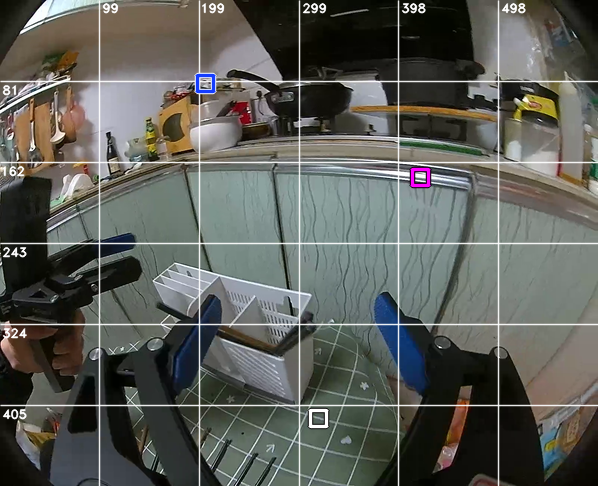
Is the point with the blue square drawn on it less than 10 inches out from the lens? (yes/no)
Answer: No.
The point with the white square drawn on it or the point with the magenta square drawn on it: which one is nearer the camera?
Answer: The point with the white square drawn on it, by the look of it.
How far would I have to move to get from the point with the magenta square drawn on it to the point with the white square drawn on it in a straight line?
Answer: 17.2 inches or so.
